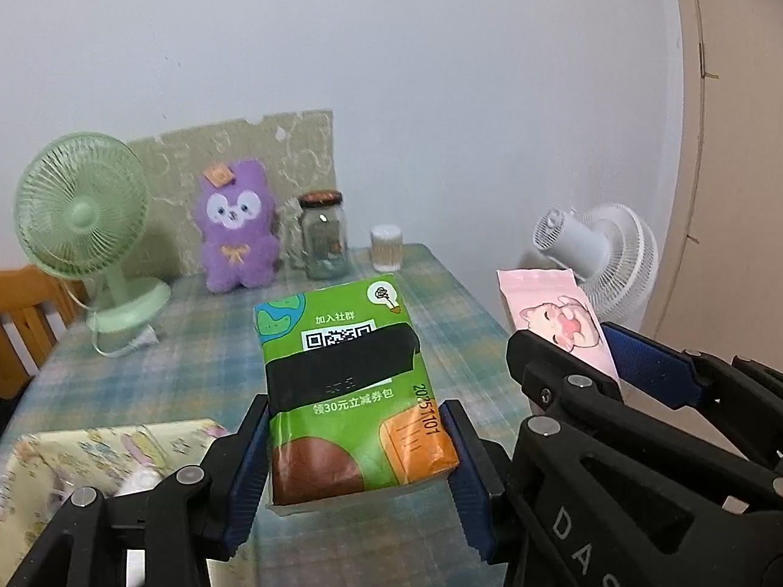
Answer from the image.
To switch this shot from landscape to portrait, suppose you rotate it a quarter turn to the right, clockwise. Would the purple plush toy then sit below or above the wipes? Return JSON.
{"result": "above"}
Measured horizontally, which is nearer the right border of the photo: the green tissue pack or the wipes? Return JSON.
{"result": "the wipes"}
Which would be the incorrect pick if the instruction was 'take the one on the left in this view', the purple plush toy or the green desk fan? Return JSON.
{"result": "the purple plush toy"}
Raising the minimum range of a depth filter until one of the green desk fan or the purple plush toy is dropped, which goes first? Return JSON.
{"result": "the green desk fan"}
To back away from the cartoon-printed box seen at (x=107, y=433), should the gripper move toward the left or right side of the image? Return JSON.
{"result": "right"}
